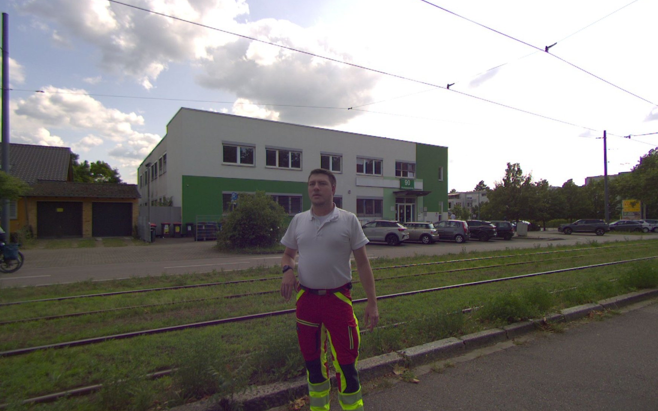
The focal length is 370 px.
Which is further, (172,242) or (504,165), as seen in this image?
(504,165)

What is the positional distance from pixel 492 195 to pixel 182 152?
114ft

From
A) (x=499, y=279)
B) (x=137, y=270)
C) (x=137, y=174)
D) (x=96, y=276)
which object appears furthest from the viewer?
(x=137, y=174)

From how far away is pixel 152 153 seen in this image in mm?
38580

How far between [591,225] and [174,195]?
128 ft

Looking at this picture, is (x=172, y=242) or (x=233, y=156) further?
(x=233, y=156)

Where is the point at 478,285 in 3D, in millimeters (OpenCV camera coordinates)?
(3147, 1617, 7838)

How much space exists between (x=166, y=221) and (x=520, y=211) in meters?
38.3

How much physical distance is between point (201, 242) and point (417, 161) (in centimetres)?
2680

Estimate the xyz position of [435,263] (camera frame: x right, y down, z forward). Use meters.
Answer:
(3.20, 1.67, 11.17)

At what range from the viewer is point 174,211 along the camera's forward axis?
27.0 m

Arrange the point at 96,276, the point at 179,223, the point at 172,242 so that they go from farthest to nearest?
the point at 179,223
the point at 172,242
the point at 96,276

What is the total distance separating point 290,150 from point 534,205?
1335 inches

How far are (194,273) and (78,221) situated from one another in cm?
1988

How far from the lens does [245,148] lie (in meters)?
33.6

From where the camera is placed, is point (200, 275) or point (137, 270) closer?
point (200, 275)

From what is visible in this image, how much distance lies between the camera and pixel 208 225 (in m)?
24.0

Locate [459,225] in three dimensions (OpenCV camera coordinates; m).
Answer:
(9.11, 1.35, 26.00)

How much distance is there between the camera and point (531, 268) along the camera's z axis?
1034cm

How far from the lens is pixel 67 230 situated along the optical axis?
77.0ft

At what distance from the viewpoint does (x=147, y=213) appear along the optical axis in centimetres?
2599

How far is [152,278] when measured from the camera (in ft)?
27.5

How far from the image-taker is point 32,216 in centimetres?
2233
